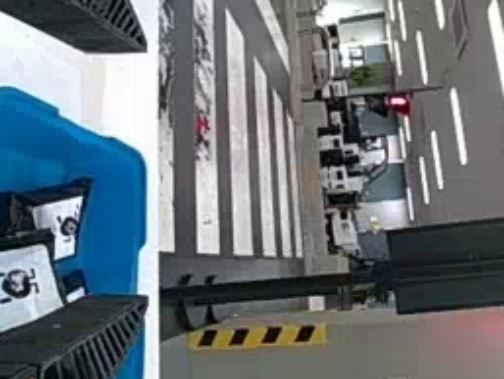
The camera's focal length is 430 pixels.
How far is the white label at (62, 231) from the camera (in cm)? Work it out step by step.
True size ≈ 5.6 cm
Edge pixels: (55, 202), (69, 255)
Apparent size = sqrt((69 - 55)^2 + (255 - 202)^2) = 55 px
Depth = focal length * true size / apparent size = 430 * 5.6 / 55 = 43.8 cm
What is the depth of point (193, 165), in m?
2.80
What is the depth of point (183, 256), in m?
2.54
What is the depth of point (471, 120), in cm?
608.7
